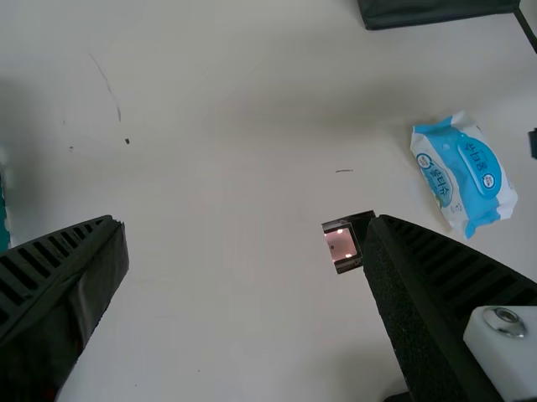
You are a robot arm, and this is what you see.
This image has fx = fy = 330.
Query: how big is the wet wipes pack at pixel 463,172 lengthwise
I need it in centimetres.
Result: 13.4
